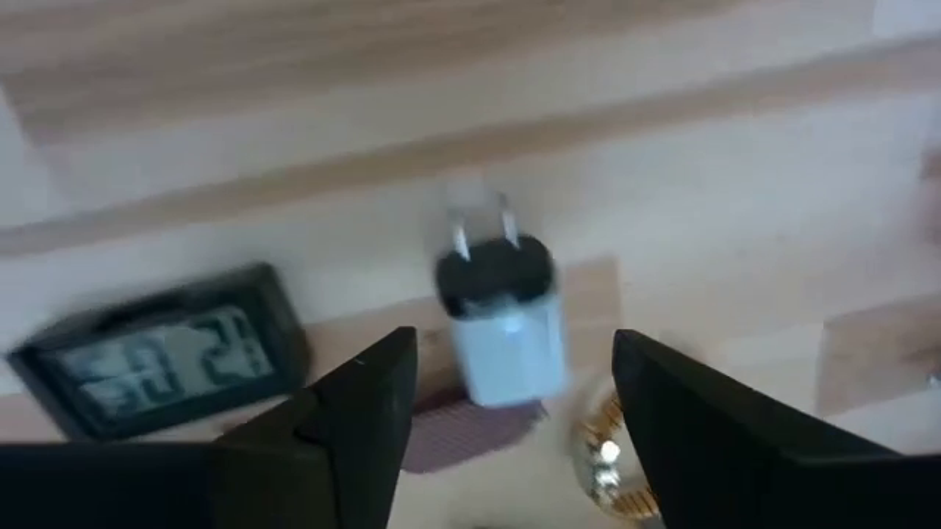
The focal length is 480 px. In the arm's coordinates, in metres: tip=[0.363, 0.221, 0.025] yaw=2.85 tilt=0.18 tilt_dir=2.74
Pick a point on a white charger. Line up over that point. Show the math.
White charger: pixel (500, 318)
Going straight down, the gripper lands at: (512, 338)
Error right in the picture ≈ -0.004 m
Error up in the picture ≈ 0.005 m
Picture right, in the arm's axes = (cos(yaw), sin(yaw)) = (cos(2.85), sin(2.85)) = (-0.958, 0.287)
Picture up, in the arm's axes = (-sin(yaw), cos(yaw)) = (-0.287, -0.958)
Move = error right × picture right + error up × picture up = -0.004 × (-0.958, 0.287) + 0.005 × (-0.287, -0.958) = (0.002, -0.006) m
Target = tip + move = (0.363, 0.221) + (0.002, -0.006) = (0.365, 0.215) m
Length of the move = √(0.002² + (-0.006)²) = 0.006 m
Lined up already (within 0.02 m)? 0.006 < 0.02, so yes
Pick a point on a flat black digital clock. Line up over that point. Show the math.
Flat black digital clock: pixel (162, 365)
Going straight down, the gripper lands at: (512, 338)
Error right in the picture ≈ -0.086 m
Error up in the picture ≈ -0.011 m
Picture right, in the arm's axes = (cos(yaw), sin(yaw)) = (cos(2.85), sin(2.85)) = (-0.958, 0.287)
Picture up, in the arm's axes = (-sin(yaw), cos(yaw)) = (-0.287, -0.958)
Move = error right × picture right + error up × picture up = -0.086 × (-0.958, 0.287) + (-0.011) × (-0.287, -0.958) = (0.086, -0.014) m
Target = tip + move = (0.363, 0.221) + (0.086, -0.014) = (0.449, 0.207) m
Length of the move = √(0.086² + (-0.014)²) = 0.087 m
Lined up already (within 0.02 m)? 0.087 ≥ 0.02, so no
